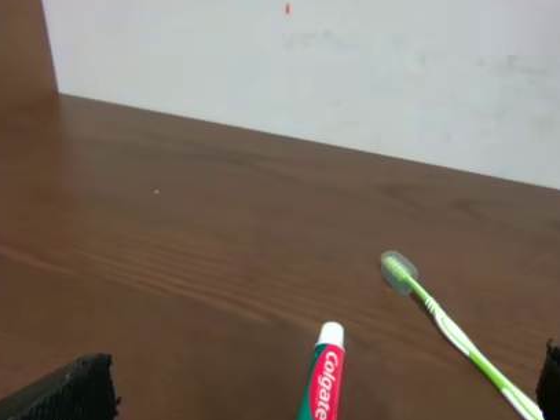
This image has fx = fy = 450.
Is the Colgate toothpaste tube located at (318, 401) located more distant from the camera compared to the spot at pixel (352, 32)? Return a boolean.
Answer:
false
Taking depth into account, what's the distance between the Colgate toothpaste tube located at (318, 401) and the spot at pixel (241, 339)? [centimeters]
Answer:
approx. 8.2 centimeters
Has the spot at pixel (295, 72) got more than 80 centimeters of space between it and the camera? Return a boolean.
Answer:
false
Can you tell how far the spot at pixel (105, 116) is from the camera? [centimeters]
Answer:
approx. 65.9 centimeters
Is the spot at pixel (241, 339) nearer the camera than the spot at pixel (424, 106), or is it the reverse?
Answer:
the spot at pixel (241, 339)
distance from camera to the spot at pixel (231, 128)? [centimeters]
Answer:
approx. 65.2 centimeters
